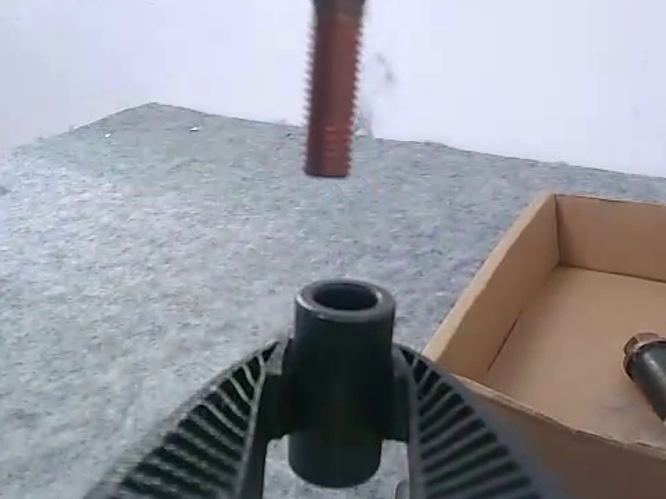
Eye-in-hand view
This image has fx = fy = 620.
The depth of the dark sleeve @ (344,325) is 108 mm.
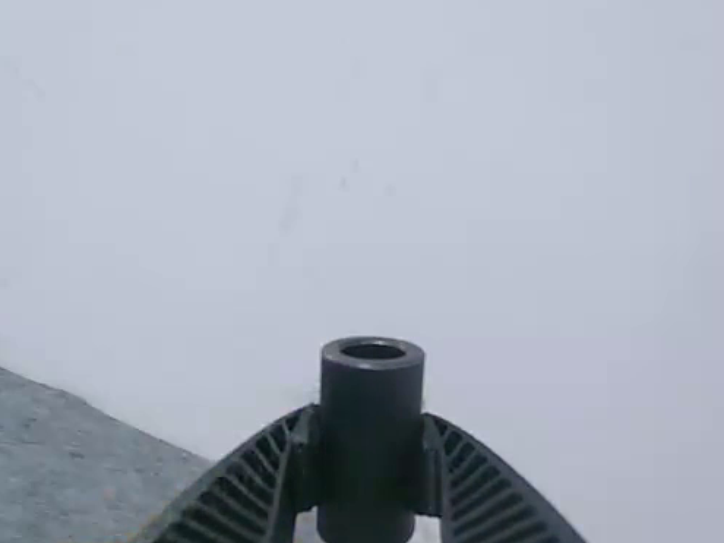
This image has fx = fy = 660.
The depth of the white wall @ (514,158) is 338 mm.
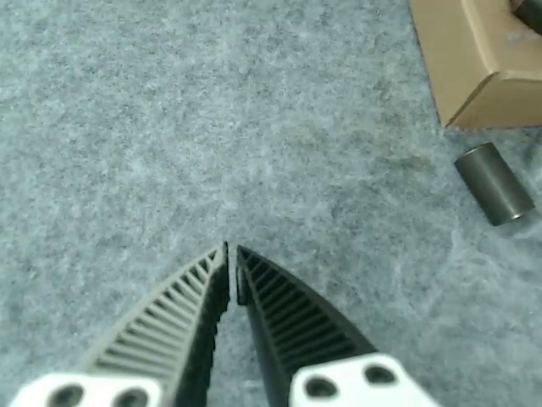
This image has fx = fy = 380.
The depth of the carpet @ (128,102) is 179 mm.
